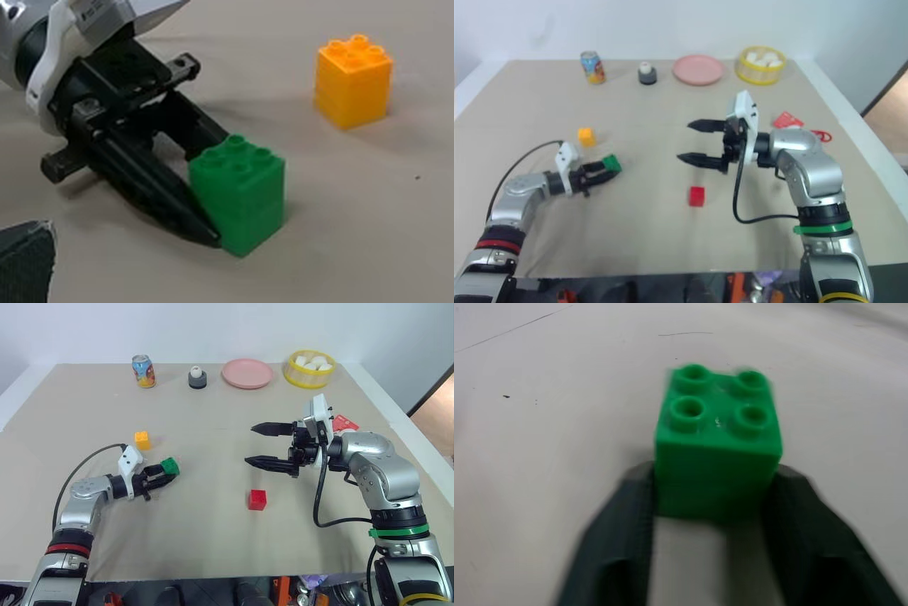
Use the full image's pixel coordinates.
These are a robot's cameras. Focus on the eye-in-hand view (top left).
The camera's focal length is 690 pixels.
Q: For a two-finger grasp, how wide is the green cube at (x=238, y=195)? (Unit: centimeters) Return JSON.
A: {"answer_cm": 3.9}
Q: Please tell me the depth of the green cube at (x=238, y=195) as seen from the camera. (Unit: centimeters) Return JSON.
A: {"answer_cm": 29.0}
